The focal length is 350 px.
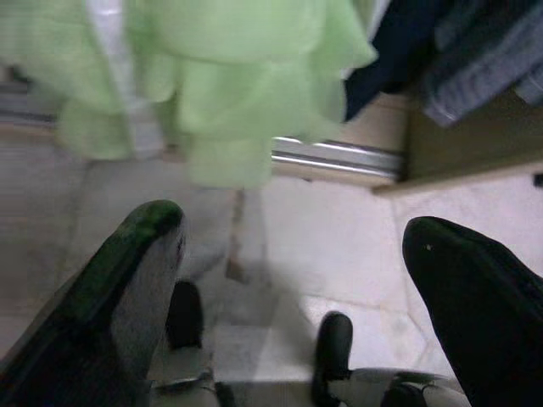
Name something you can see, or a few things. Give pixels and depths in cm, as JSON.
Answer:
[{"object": "pale tiled floor", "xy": [339, 263], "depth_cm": 72.5}]

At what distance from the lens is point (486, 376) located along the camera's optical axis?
2.70 inches

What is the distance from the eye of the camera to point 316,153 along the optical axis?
2.184ft

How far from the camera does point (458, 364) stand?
7.7 cm

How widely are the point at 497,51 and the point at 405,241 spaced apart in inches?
12.97

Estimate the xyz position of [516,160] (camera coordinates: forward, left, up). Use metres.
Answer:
(0.421, -0.297, 0.053)

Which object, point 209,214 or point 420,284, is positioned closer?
point 420,284

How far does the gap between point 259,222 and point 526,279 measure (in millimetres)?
645

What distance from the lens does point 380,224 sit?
0.753m

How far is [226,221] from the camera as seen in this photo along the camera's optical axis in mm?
693

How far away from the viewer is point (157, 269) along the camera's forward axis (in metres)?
0.079

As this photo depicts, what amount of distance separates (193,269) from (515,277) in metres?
0.651

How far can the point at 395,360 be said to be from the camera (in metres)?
0.726

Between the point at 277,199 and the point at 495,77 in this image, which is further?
the point at 277,199

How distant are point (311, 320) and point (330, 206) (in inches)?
9.33

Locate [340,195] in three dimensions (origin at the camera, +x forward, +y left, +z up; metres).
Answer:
(0.742, -0.143, 0.018)

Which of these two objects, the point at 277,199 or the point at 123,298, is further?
the point at 277,199

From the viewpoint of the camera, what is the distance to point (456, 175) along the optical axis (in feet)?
1.705
